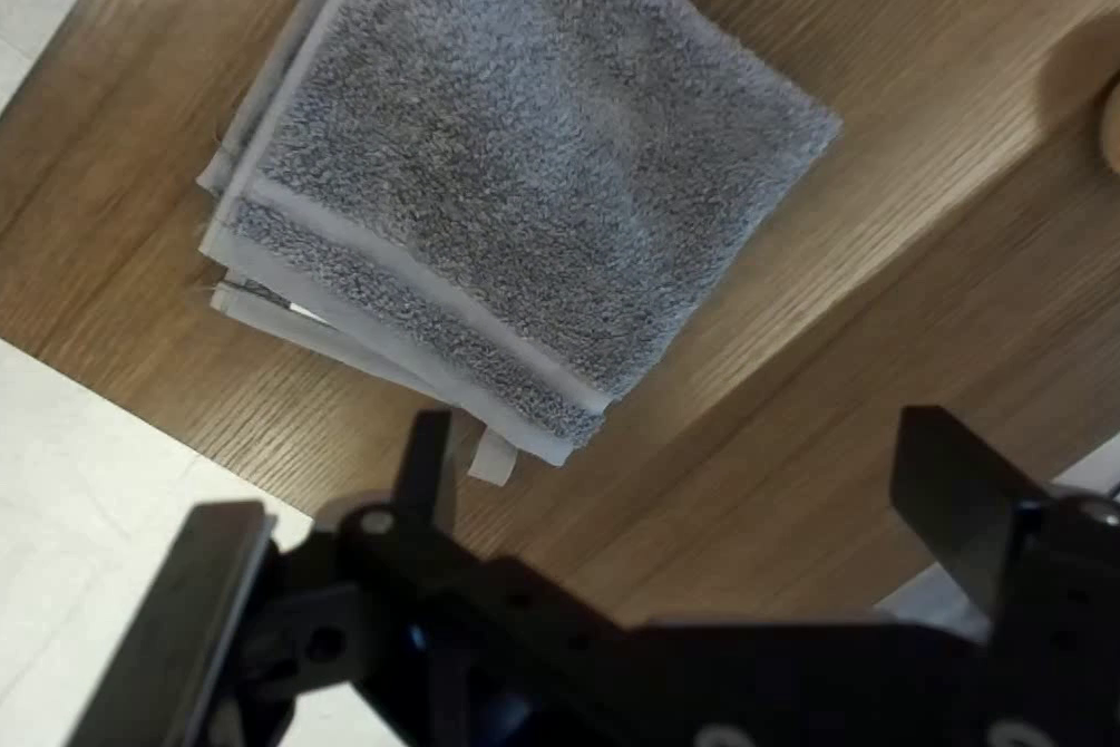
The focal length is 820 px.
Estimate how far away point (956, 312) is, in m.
0.36
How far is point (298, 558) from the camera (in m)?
0.11
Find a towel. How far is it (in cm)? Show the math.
Pixel: (543, 167)
Edge pixels: (286, 21), (679, 332)
Size in the image = √((679 − 286)² + (332 − 21)²) = 501 px
Physical size ≈ 18.9 cm
Depth = focal length × physical size / size in the image = 820 × 18.9 / 501 = 30.9 cm
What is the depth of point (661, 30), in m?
0.29
